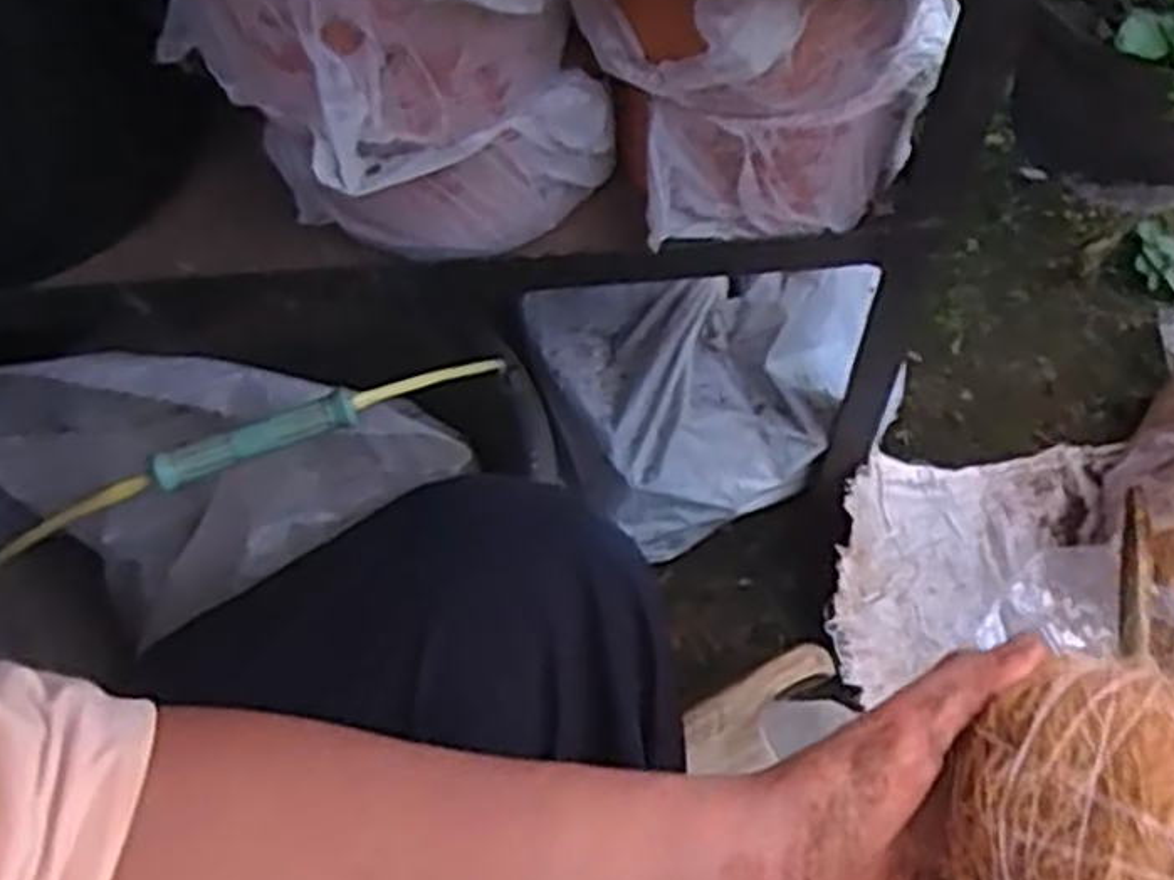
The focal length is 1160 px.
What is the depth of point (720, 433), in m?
0.680
